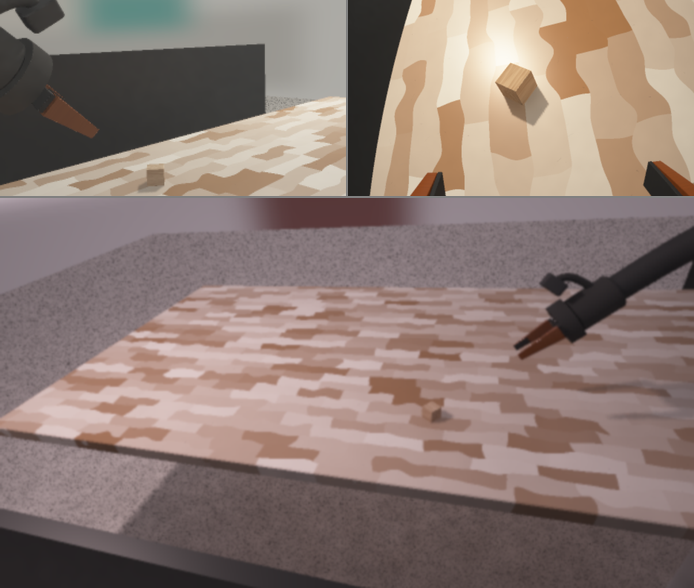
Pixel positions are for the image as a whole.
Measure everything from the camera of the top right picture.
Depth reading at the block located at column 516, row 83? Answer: 294mm
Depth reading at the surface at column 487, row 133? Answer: 306mm
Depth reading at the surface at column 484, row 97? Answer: 333mm
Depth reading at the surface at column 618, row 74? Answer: 298mm
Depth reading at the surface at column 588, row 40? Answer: 334mm
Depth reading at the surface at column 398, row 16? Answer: 1002mm
